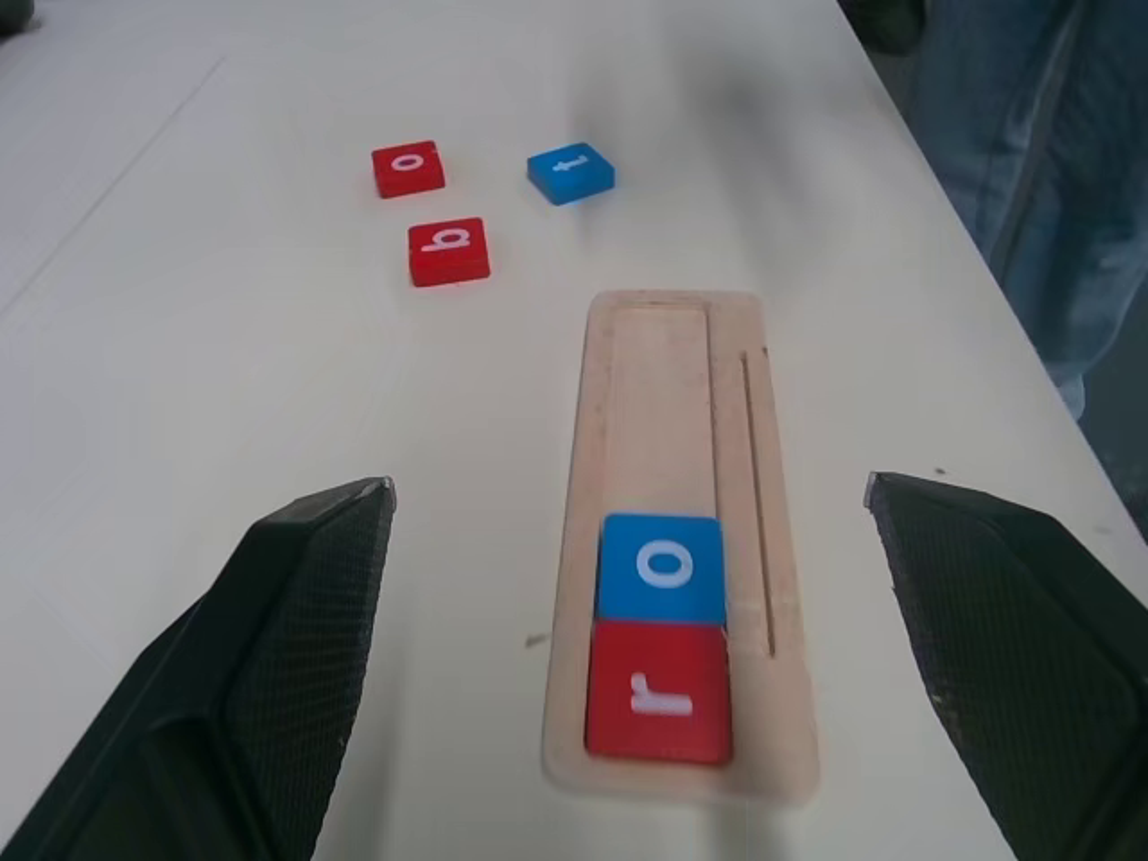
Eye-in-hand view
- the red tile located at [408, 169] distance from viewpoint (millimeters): 293
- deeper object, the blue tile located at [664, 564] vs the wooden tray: wooden tray
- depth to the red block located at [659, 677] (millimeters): 152
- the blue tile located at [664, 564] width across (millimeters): 29
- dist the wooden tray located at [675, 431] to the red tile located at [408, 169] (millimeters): 172
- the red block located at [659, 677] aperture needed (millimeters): 30
